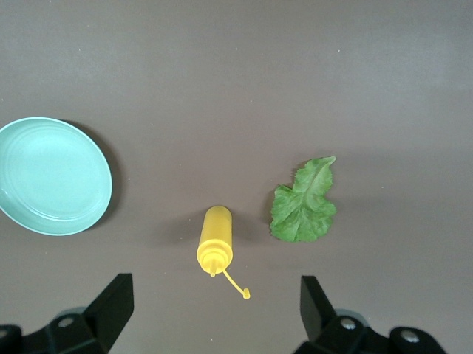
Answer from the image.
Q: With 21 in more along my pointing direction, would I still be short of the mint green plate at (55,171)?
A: No.
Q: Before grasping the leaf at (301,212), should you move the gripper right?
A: Yes.
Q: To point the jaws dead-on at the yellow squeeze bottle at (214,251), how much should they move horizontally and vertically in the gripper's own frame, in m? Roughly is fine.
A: Left: 0.02 m / down: 0.06 m.
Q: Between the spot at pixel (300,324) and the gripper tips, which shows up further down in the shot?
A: The spot at pixel (300,324).
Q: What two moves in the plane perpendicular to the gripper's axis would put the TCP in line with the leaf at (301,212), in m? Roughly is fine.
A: Right: 0.12 m / down: 0.04 m.
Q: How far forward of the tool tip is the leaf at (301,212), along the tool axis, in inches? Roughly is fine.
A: 13 in.
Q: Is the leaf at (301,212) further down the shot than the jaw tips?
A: No.
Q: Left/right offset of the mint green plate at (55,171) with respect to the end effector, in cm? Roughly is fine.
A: Left: 29 cm.
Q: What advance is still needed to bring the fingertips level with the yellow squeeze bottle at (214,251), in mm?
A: 198 mm.
